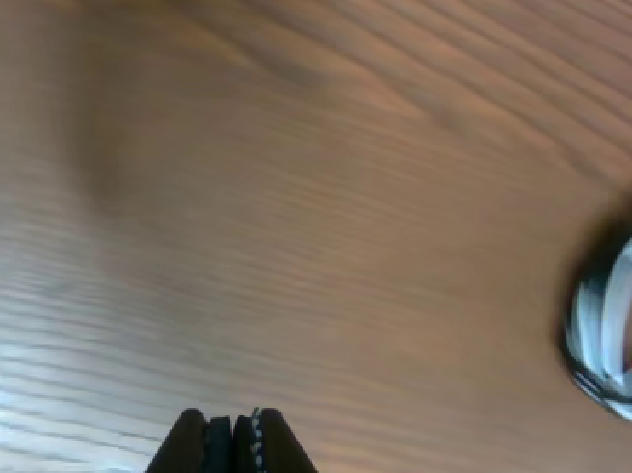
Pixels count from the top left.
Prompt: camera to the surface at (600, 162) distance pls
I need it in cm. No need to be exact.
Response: 32 cm

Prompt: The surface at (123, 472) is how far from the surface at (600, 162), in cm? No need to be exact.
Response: 29 cm

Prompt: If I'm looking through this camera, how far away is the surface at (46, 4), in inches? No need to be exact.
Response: 8 in

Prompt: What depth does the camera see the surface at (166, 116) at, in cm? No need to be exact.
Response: 22 cm

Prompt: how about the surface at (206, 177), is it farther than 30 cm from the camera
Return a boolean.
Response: false

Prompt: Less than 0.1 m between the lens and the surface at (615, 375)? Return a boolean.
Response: false

